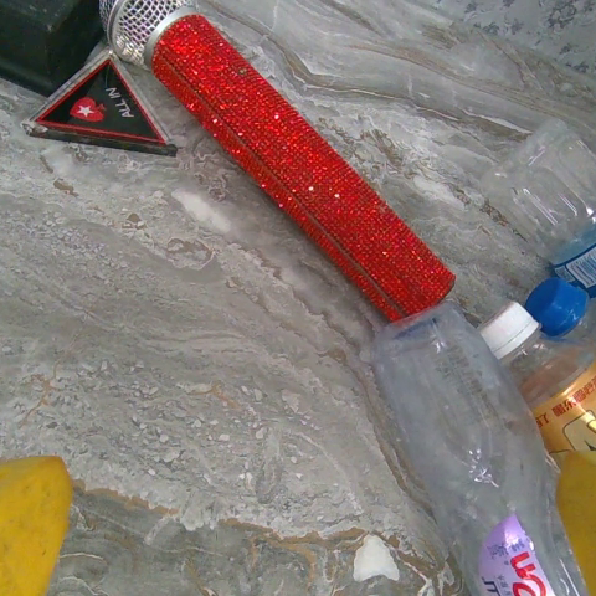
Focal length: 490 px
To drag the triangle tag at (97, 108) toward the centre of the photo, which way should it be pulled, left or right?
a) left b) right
b)
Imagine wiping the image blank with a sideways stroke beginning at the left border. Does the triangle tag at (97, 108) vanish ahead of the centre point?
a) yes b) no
a)
